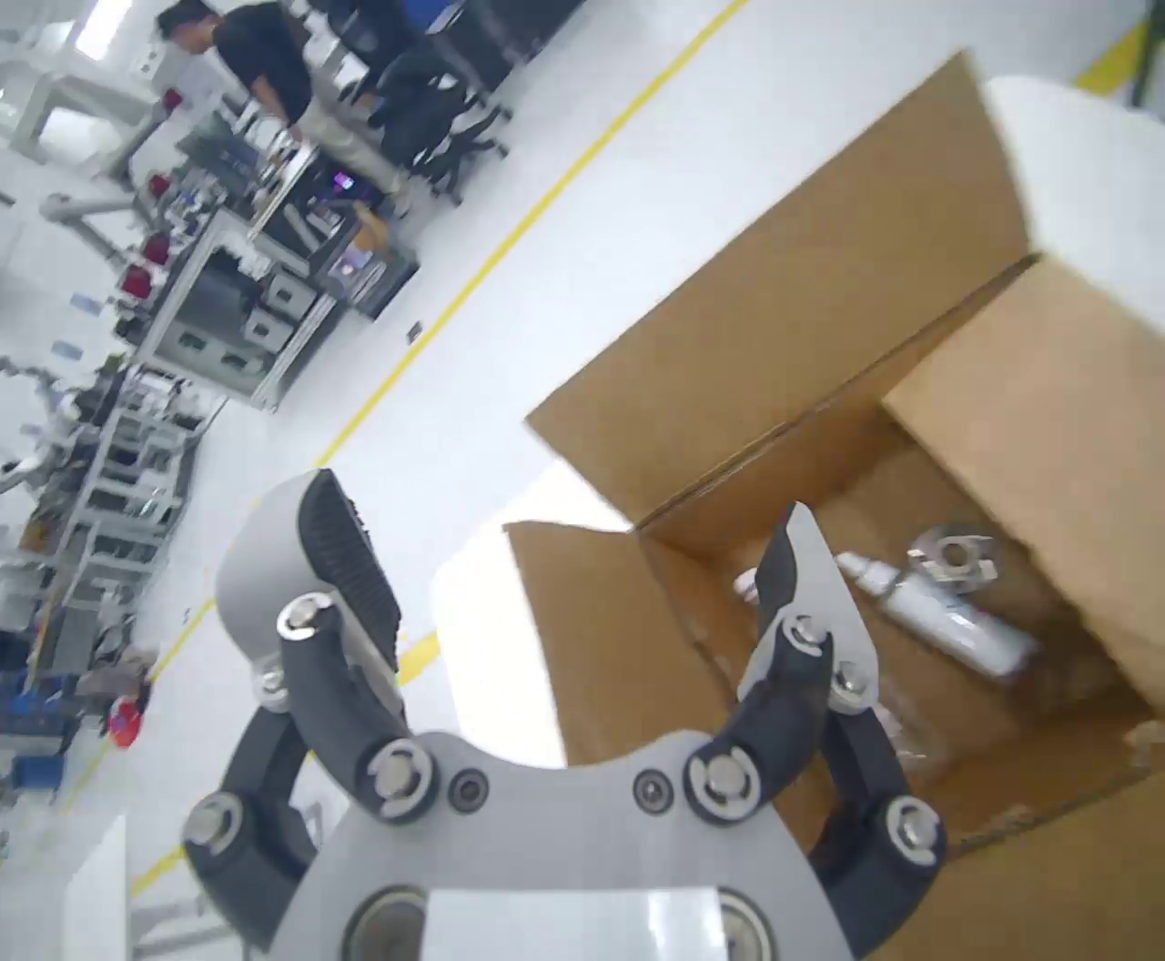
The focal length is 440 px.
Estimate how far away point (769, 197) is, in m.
1.288
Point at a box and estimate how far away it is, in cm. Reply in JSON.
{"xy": [884, 359], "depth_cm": 26.3}
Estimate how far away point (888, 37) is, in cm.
120.3
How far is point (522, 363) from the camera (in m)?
1.709
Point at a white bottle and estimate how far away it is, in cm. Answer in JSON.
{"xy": [988, 645], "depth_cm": 27.7}
